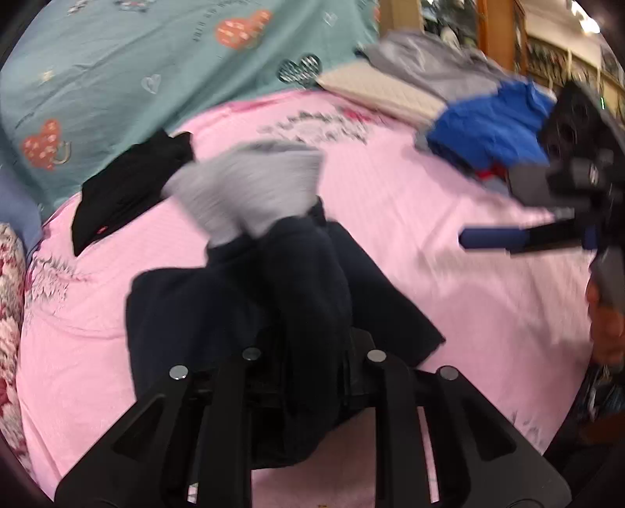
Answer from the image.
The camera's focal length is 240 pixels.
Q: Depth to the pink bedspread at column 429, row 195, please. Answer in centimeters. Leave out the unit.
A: 27.6
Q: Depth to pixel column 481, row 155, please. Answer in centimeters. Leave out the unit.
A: 26.3
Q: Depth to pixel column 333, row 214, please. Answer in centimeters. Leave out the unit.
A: 26.8
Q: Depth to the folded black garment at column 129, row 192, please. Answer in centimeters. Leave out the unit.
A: 30.7
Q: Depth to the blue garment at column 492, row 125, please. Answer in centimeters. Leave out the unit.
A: 25.4
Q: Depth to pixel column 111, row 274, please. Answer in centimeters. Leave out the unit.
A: 24.6
